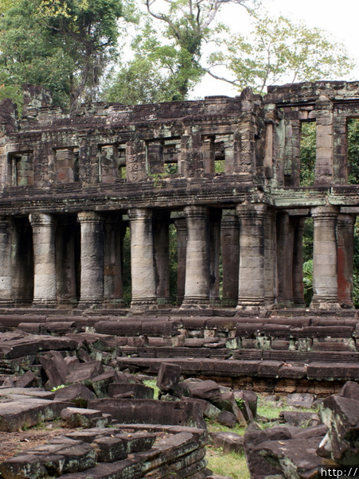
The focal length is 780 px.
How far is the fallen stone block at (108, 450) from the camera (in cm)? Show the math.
Opposite edges: (91, 444), (124, 444)
Physical size ≈ 31.4 cm
Size in the image = 124 − 91 = 33 px
Depth = focal length × physical size ÷ size in the image = 780 × 31.4 ÷ 33 = 742.2 cm
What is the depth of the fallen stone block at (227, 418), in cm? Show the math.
Opposite edges: (217, 415), (237, 422)
Physical size ≈ 30.8 cm
Size in the image = √((237 − 217)² + (422 − 415)²) = 21 px
Depth = focal length × physical size ÷ size in the image = 780 × 30.8 ÷ 21 = 1144.0 cm
